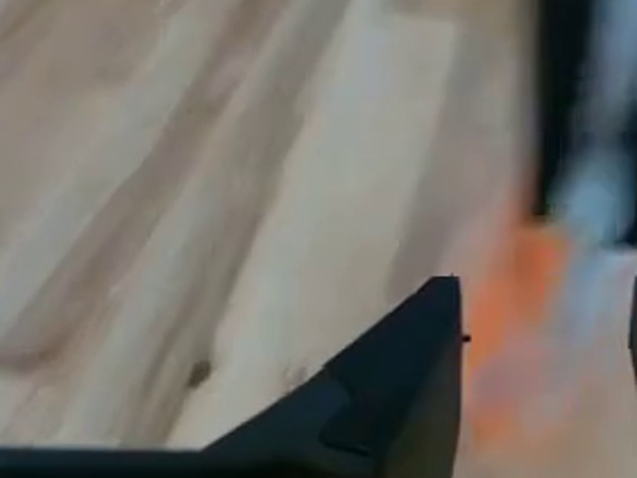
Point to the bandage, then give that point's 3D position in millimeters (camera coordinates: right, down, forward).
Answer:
(517,334), at (67, 32, 243)

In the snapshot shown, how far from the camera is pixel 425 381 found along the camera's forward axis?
7.4 centimetres

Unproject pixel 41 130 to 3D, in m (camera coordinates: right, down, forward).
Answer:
(-0.107, -0.044, 0.312)

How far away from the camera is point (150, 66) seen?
33.4cm

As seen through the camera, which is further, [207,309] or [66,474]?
[207,309]

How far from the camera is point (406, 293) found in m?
0.256

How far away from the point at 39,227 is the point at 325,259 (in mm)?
101

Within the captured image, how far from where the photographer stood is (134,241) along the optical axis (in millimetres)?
276

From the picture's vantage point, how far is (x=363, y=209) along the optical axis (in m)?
0.280

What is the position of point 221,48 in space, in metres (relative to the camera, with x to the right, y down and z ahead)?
(-0.043, -0.087, 0.341)

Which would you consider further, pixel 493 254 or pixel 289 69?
pixel 289 69

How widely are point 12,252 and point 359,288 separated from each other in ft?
0.390

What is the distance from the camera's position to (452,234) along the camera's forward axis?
271 mm

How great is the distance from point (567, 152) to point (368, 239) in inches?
7.09

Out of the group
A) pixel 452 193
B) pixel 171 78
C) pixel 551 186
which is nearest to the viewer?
pixel 551 186

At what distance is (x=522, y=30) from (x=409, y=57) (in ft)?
0.204

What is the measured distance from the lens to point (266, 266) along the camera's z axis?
0.266 meters

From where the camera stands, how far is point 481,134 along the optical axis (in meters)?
0.302
